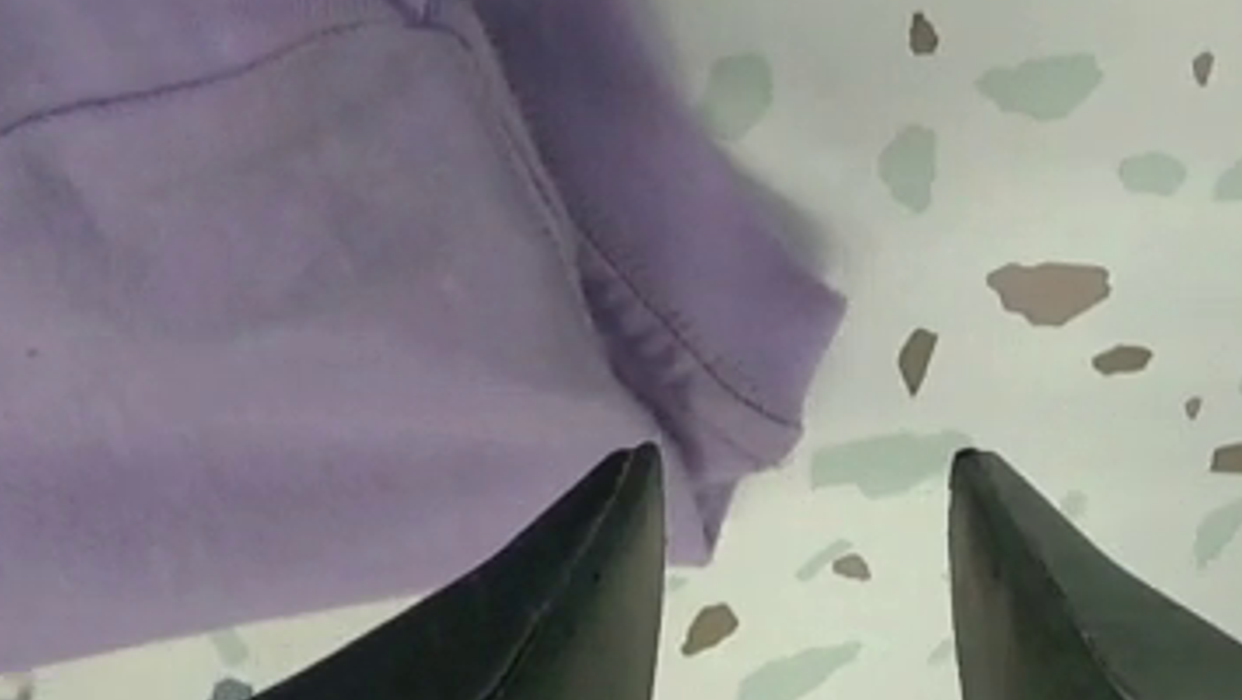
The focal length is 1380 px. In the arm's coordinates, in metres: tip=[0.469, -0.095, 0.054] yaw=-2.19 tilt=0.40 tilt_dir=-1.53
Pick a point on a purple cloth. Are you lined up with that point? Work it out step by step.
Purple cloth: pixel (183, 229)
Going straight down, the gripper lands at: (707, 269)
Gap right in the image ≈ -0.059 m
Gap up in the image ≈ 0.022 m
Image right, in the arm's axes = (cos(yaw), sin(yaw)) = (cos(-2.19), sin(-2.19)) = (-0.580, -0.814)
Image up, in the arm's axes = (-sin(yaw), cos(yaw)) = (0.814, -0.580)
Move = gap right × image right + gap up × image up = -0.059 × (-0.580, -0.814) + 0.022 × (0.814, -0.580) = (0.052, 0.035) m
Goal = tip + move = (0.469, -0.095) + (0.052, 0.035) = (0.521, -0.060) m
Distance to move = √(0.052² + 0.035²) = 0.063 m
Lined up (within 0.02 m)? 0.063 ≥ 0.02, so no
